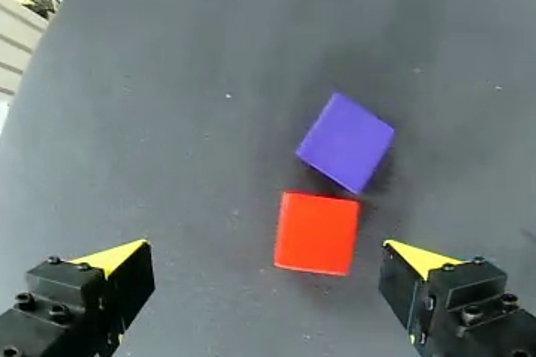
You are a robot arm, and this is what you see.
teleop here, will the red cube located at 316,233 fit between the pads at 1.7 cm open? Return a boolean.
false

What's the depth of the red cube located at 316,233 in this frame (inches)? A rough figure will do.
5

